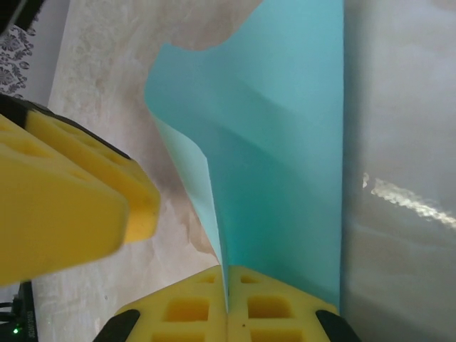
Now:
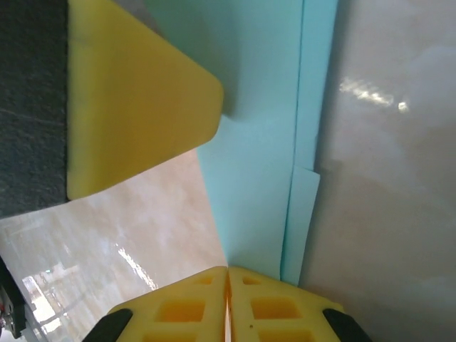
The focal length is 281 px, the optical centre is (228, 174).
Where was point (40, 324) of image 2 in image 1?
out of view
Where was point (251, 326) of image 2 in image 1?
on the gripper
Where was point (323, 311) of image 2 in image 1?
on the gripper
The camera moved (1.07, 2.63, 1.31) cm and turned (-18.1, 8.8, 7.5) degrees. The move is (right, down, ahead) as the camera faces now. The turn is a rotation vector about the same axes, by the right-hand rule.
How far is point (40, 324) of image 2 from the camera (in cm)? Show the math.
Same point in image 1: out of view, so can't triangulate
Estimated depth ≈ 27.6 cm
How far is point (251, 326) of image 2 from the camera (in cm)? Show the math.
Same point in image 1: it moves with the camera, so can't triangulate
Estimated depth ≈ 5.7 cm
